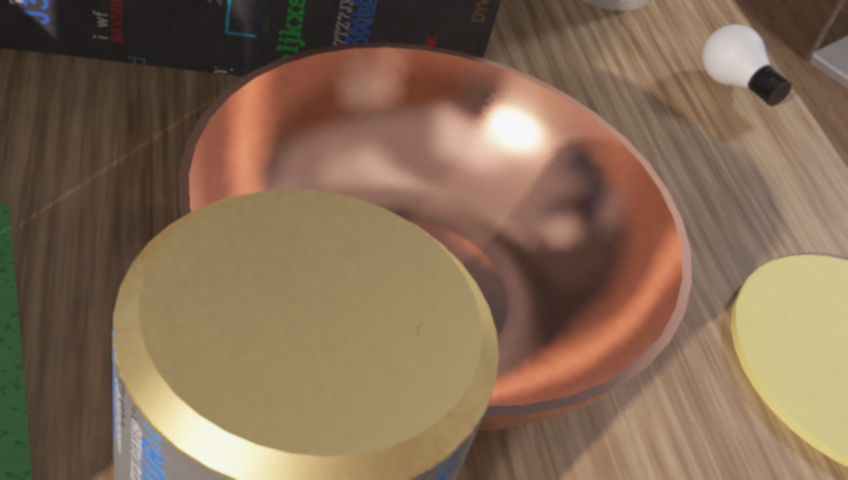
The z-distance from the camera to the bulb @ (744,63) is 458 mm.
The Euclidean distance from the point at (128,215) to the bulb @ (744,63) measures 281 mm.
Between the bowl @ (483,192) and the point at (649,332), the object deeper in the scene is the bowl @ (483,192).
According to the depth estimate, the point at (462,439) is 163 mm from the camera.
